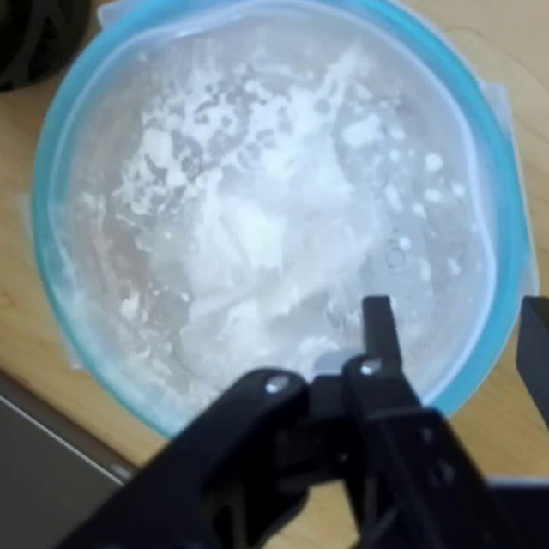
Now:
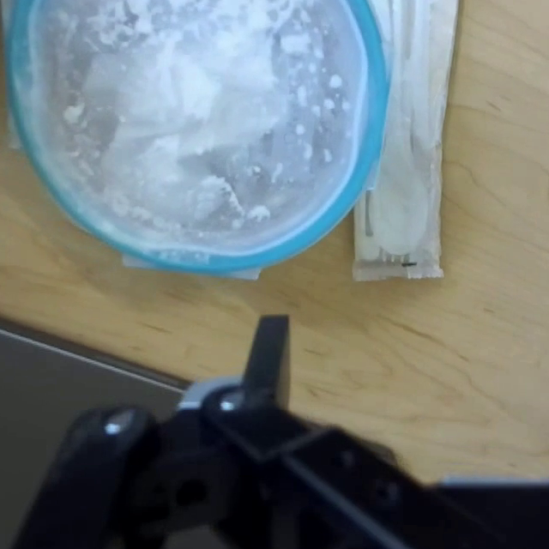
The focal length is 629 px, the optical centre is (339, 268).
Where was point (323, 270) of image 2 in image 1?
hidden
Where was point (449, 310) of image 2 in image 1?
hidden
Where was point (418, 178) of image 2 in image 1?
hidden
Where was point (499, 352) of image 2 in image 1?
out of view
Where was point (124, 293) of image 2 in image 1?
hidden
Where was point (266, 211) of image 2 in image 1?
hidden
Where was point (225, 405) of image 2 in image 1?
on the gripper
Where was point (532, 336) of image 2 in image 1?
out of view
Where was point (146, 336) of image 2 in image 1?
hidden
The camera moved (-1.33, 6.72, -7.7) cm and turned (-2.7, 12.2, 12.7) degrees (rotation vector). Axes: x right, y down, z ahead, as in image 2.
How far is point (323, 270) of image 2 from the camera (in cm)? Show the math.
In image 1: hidden, so can't triangulate
Depth by eye ≈ 38.3 cm
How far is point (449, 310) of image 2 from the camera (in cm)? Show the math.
In image 1: hidden, so can't triangulate
Depth by eye ≈ 39.4 cm
